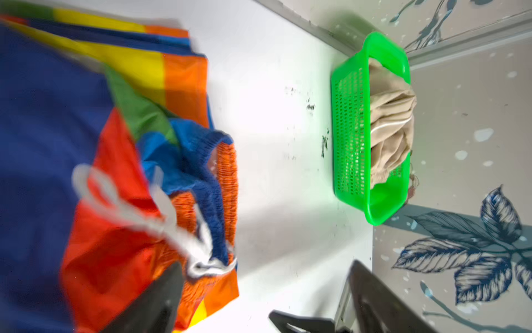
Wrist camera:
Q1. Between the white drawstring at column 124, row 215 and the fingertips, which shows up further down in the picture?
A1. the fingertips

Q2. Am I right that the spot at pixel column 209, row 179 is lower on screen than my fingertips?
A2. no

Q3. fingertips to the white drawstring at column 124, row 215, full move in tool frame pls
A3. left 136 mm / down 39 mm / forward 83 mm

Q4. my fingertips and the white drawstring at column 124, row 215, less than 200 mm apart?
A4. yes

